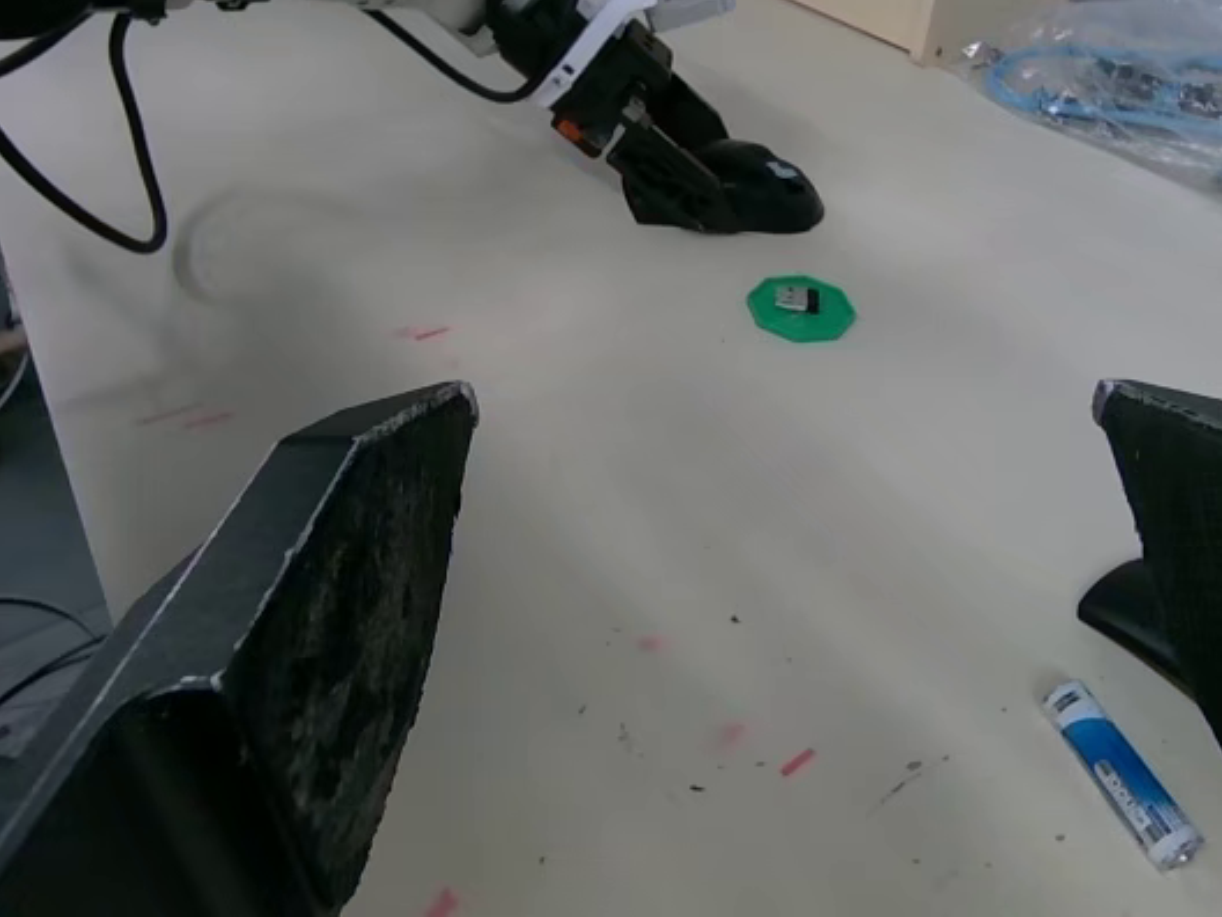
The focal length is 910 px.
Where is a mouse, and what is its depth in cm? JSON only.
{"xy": [774, 197], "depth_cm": 45.3}
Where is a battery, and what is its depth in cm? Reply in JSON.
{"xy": [1128, 783], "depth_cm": 23.3}
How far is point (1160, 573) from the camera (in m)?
0.090
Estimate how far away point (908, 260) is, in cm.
45.5
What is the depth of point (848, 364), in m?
0.380
